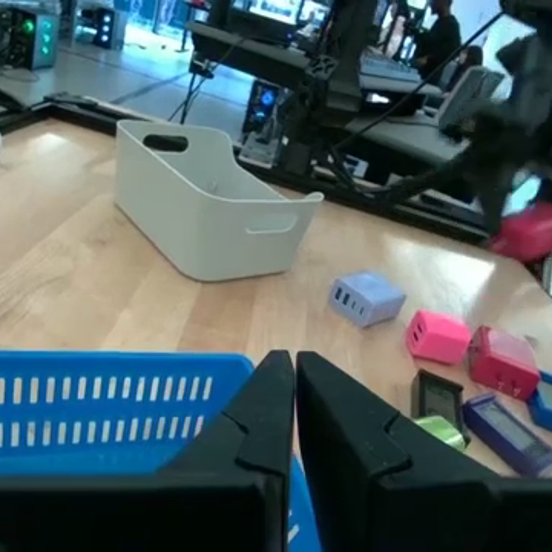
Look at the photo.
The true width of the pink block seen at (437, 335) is 5.0 cm.
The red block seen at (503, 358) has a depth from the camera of 40.3 cm.
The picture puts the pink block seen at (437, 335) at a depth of 40.8 cm.
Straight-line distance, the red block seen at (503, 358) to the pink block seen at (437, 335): 5.6 cm.
